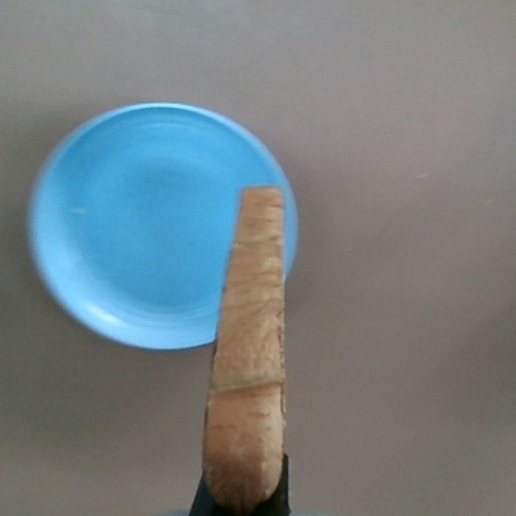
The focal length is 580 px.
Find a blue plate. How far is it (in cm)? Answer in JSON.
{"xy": [135, 197], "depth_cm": 45.9}
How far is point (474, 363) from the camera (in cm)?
58.3
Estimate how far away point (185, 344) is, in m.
0.494
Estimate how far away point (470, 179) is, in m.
0.514
